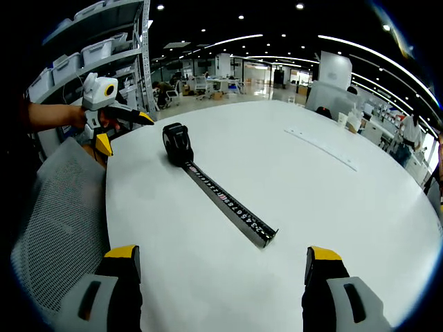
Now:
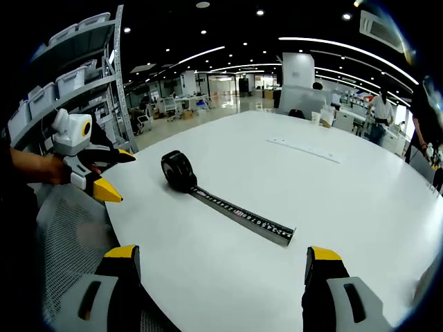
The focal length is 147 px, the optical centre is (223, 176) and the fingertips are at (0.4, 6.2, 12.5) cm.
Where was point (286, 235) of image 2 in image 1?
[265, 235]
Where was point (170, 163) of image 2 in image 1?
[168, 134]
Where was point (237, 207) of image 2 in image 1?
[223, 190]
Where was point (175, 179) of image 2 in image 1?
[171, 151]
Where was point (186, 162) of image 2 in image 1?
[184, 134]
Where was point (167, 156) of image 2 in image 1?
[167, 127]
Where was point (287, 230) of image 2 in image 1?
[268, 230]
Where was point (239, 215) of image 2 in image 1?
[222, 199]
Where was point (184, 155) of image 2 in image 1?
[184, 129]
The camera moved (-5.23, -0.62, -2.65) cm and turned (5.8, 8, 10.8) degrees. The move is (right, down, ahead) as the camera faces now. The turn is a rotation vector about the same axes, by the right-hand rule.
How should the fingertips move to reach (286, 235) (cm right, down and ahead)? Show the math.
Match in image 1: (265, 235)
Lens distortion: too large to triangulate
Estimated depth ≈ 19.9 cm
Right of the camera ≈ 9.8 cm
Down from the camera ≈ 9.2 cm
From the fingertips = (right, down, depth) - fingertips = (9.8, 9.2, 19.9) - (0.4, 6.2, 12.5) = (9.4, 3.0, 7.4) cm
If I closed now, would that point be between the fingertips? no
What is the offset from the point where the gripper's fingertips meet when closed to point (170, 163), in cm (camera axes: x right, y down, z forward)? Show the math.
Match in image 1: (168, 134)
Lens distortion: too large to triangulate
Estimated depth ≈ 30.0 cm
Right of the camera ≈ -11.4 cm
Down from the camera ≈ -2.8 cm
From the fingertips = (right, down, depth) - fingertips = (-11.4, -2.8, 30.0) - (0.4, 6.2, 12.5) = (-11.8, -9.0, 17.5) cm
If I closed now, would that point be between the fingertips? no
